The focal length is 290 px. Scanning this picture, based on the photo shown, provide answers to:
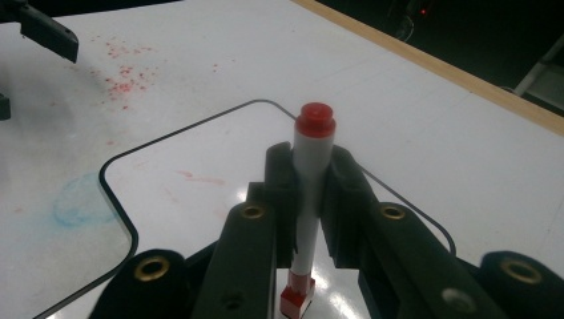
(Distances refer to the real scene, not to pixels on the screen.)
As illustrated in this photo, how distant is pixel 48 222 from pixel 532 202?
0.348 m

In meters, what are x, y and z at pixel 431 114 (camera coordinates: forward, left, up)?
(0.303, -0.159, 0.048)

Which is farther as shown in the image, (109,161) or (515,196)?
(515,196)

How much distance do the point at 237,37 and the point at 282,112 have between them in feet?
0.540

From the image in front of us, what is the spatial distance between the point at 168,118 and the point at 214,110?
0.134 ft

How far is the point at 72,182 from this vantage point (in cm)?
19.3

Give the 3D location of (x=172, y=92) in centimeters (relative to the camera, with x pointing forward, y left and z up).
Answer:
(27.6, 10.4, 6.5)

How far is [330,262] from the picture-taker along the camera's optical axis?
0.172m

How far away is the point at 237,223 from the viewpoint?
6.9 cm

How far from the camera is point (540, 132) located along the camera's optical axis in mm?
306

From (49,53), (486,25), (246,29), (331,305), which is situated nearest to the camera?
(331,305)

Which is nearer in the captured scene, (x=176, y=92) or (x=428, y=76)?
(x=176, y=92)

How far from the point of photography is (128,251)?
0.543ft

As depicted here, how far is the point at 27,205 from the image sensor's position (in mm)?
179

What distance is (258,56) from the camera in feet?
1.134

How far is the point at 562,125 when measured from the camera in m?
0.344

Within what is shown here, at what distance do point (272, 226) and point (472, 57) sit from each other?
1.817 meters
